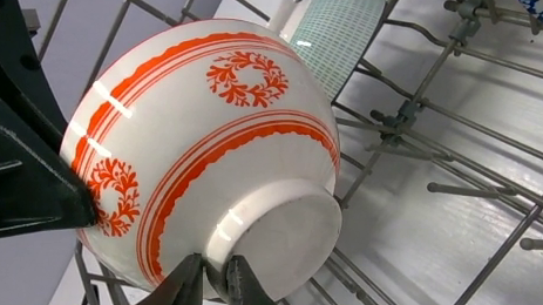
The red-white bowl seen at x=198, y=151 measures 9.0 centimetres across.
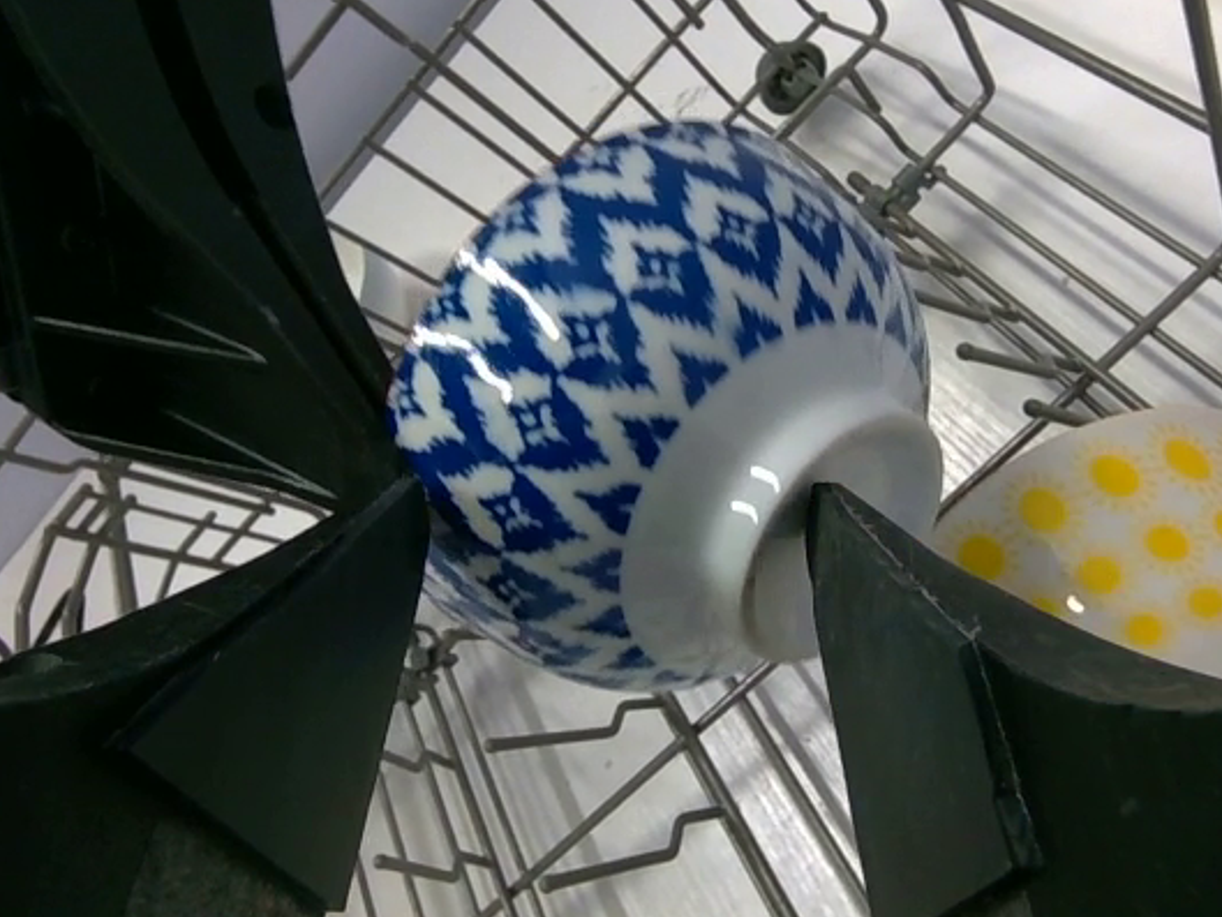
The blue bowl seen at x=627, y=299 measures 9.4 centimetres across.
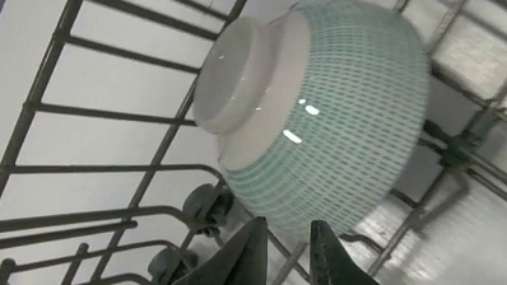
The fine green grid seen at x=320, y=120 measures 8.7 centimetres across.
